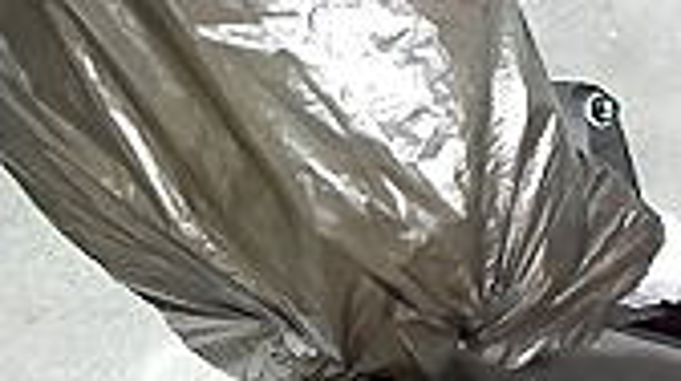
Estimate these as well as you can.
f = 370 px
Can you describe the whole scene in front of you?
A shiny, dark grey-brown plastic bag fills most of the view, with its creases gathering together near the bottom. Behind it is a pale, plain surface that looks like a floor. A dark object with a small round detail pokes out from behind the bag on the right.

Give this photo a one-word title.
Bag

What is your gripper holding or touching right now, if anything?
It seems to be holding or touching the dark plastic bag, which bunches up near the bottom of the view, though the grip itself isn't clearly visible.

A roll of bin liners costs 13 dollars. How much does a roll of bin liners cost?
A roll of bin liners costs 13 dollars.

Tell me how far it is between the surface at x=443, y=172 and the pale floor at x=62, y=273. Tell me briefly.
~0.702 m

